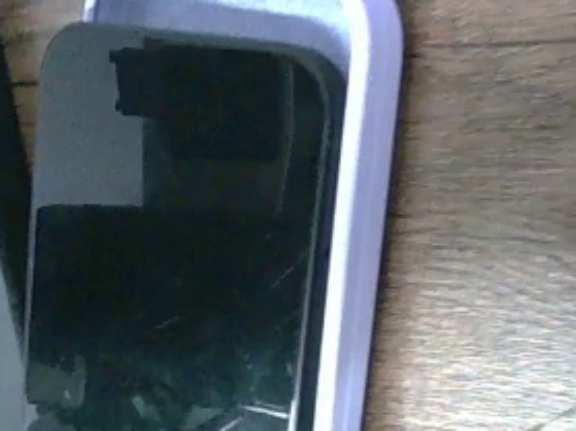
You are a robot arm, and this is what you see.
**Which is nearer to the camera, would you say: the surface at (27, 124) or the surface at (290, 262)?
(A) the surface at (290, 262)
(B) the surface at (27, 124)**
A

**Which is nearer to the camera, would you say: the surface at (529, 326) or the surface at (96, 114)?
(A) the surface at (96, 114)
(B) the surface at (529, 326)**
B

**Which is nearer to the camera, would you say: the surface at (442, 13) or the surface at (50, 79)?
(A) the surface at (50, 79)
(B) the surface at (442, 13)**
B

**Depth of the surface at (488, 7) from the viewer?
(A) 54.8 cm
(B) 12.3 cm
(C) 33.3 cm
(D) 20.3 cm**
B

**Estimate the real-world distance between the surface at (290, 262) and the surface at (27, 124).
(A) 10.3 cm
(B) 6.7 cm**
A

